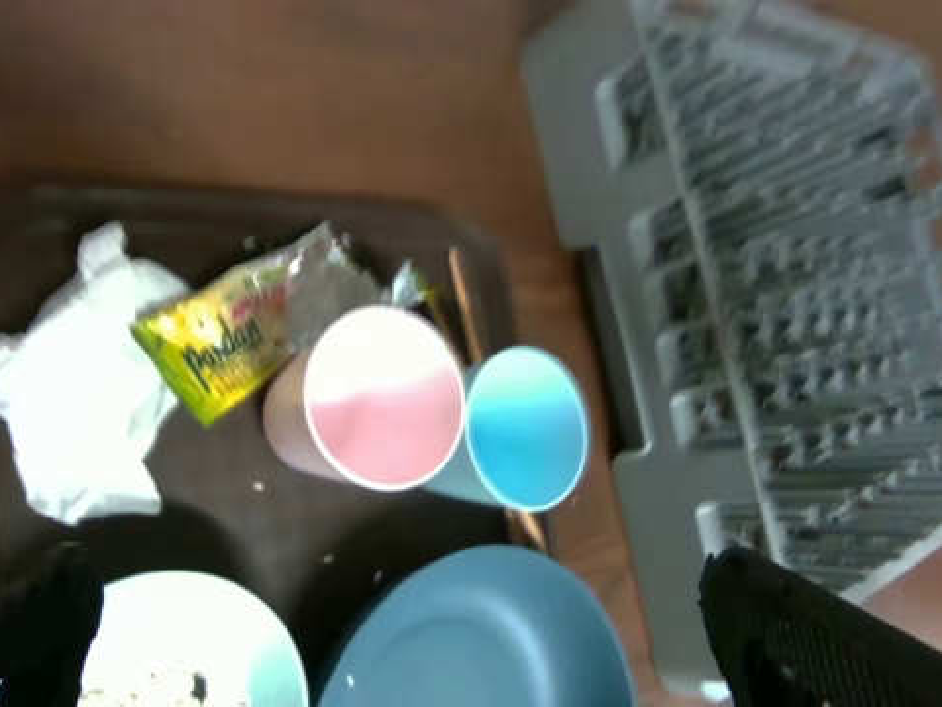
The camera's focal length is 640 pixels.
Operator: Scanning the image from left to right, would you reach the light-blue cup before or after the gripper?
Robot: after
Operator: The white tissue lands on which side, right or left, if the image is flipped side-to-side?
Robot: right
Operator: If someone pokes the right side of the light-blue cup from the camera's perspective, does it slide farther or closer with respect to the white tissue?
Robot: closer
